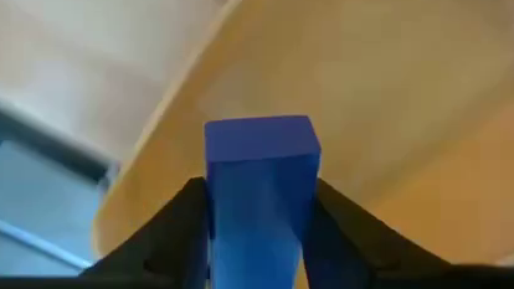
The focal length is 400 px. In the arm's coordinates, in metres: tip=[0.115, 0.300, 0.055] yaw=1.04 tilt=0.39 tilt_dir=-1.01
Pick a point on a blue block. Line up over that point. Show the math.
Blue block: pixel (260, 200)
Where the gripper would land: (245, 196)
Offset right in the image: about 0.004 m
Offset up in the image: about 0.013 m
Image right, in the arm's axes = (cos(yaw), sin(yaw)) = (cos(1.04), sin(1.04)) = (0.506, 0.862)
Image up, in the arm's axes = (-sin(yaw), cos(yaw)) = (-0.862, 0.506)
Move = offset right * image right + offset up * image up = 0.004 * (0.506, 0.862) + 0.013 * (-0.862, 0.506) = (-0.009, 0.010) m
Target = tip + move = (0.115, 0.300) + (-0.009, 0.010) = (0.106, 0.310) m
Length of the move = sqrt((-0.009)^2 + 0.010^2) = 0.013 m
Lined up to begin with (within 0.02 m)? 0.013 < 0.02, so yes
